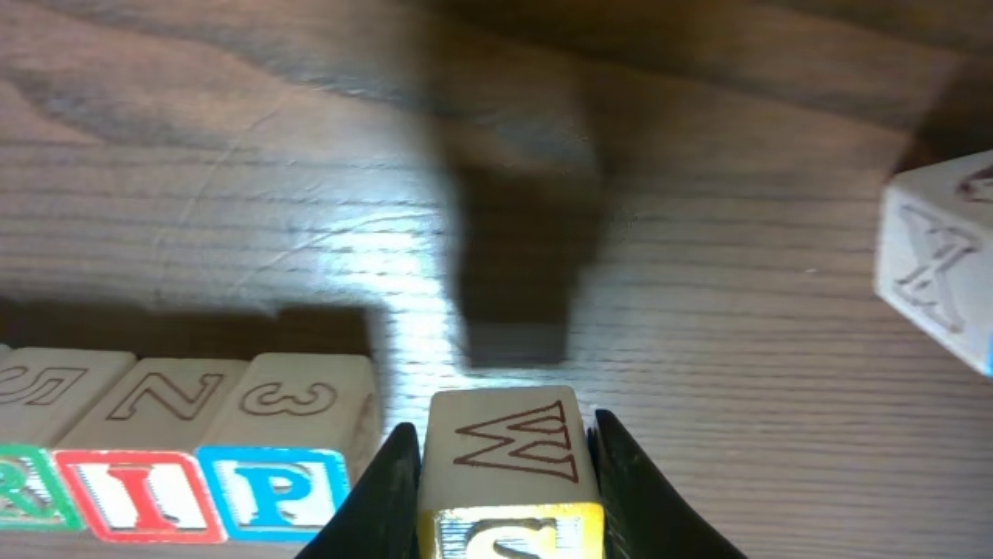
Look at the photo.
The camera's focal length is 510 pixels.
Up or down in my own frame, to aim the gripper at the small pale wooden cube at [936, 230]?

Up

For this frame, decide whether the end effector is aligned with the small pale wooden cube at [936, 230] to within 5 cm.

No

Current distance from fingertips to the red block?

7.6 cm

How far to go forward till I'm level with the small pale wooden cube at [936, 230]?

1.6 cm

